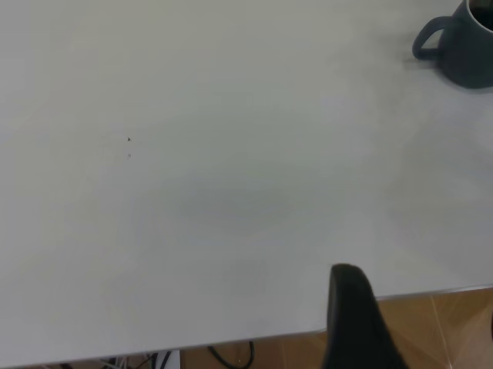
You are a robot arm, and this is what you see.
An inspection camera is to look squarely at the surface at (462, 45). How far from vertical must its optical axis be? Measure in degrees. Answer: 83
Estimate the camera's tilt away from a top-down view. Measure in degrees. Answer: 25
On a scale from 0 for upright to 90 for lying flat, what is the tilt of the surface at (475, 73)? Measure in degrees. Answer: 12
